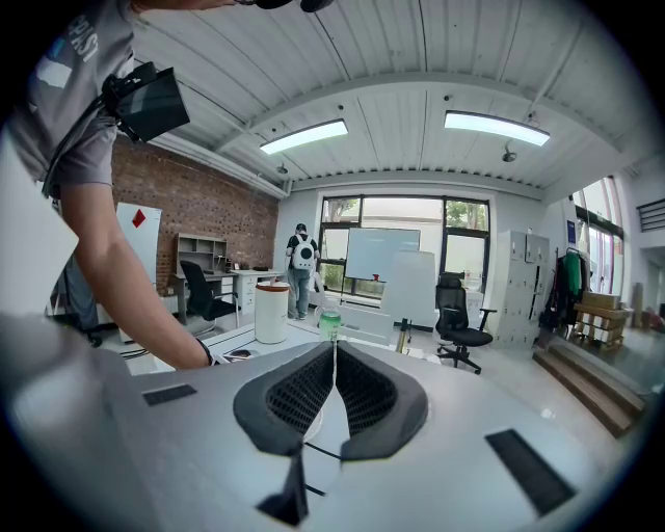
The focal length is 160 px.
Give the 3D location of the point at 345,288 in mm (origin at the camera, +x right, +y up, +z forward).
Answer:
(231, -517, 3386)

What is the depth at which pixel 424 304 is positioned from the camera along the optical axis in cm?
36.3

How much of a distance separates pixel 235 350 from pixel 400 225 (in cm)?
322.1

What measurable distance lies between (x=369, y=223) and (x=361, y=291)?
1441 millimetres

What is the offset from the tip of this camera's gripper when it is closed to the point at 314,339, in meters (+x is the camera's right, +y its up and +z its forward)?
(-0.077, -0.252, 0.496)

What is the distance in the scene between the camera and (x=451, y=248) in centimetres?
259.4

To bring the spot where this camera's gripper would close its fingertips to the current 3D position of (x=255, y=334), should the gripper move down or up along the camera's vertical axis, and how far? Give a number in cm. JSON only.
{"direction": "down", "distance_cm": 21.8}

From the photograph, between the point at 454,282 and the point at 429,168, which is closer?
the point at 454,282

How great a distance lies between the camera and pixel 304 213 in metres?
3.487

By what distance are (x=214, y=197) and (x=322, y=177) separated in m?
2.178

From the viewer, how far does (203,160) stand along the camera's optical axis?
175.4 centimetres

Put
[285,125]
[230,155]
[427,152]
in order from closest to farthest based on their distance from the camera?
[285,125] → [427,152] → [230,155]

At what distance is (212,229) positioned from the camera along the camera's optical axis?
229.2 cm

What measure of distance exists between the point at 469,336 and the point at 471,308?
2.953 ft

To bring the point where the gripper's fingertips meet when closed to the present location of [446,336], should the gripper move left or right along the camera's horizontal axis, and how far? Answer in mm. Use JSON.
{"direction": "right", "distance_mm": 1261}

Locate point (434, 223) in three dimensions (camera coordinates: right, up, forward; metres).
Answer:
(1.950, 0.796, 2.718)

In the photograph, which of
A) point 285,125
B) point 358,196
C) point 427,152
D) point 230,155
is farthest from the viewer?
point 358,196

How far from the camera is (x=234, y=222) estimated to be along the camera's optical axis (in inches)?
105.19

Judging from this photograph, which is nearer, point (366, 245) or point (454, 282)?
point (454, 282)

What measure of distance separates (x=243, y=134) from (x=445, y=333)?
3.514m

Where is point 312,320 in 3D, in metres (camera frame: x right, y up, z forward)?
(-0.401, -0.992, 2.681)

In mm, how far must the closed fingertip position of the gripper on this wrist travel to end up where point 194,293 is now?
1901

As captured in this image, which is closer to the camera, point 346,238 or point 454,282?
point 454,282

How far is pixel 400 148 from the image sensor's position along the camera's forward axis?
194.0cm

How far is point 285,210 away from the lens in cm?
367.3

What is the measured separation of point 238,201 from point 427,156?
3.454 meters

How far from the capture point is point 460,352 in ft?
4.500
